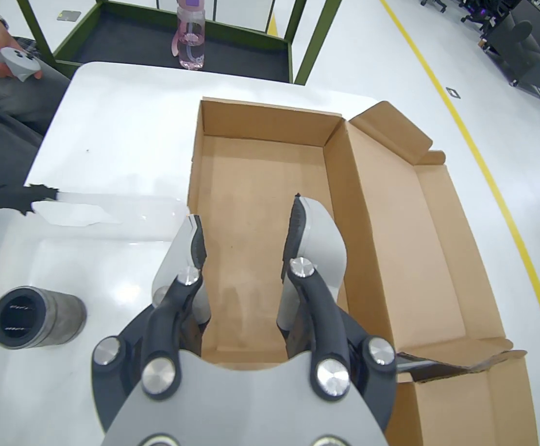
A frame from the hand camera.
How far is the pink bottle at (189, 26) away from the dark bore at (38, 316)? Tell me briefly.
Just about 743mm.

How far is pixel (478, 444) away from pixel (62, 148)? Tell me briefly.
Just about 676mm.

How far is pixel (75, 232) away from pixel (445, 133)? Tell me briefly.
Just about 2031mm.

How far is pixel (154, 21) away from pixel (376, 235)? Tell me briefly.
Just about 966mm.

